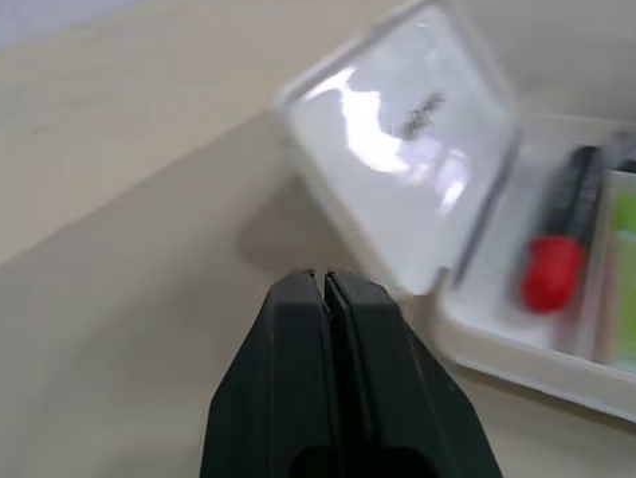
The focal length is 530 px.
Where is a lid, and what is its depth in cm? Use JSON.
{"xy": [401, 124], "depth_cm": 21.3}
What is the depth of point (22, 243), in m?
0.261
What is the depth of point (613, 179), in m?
0.244
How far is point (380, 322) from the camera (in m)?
0.072
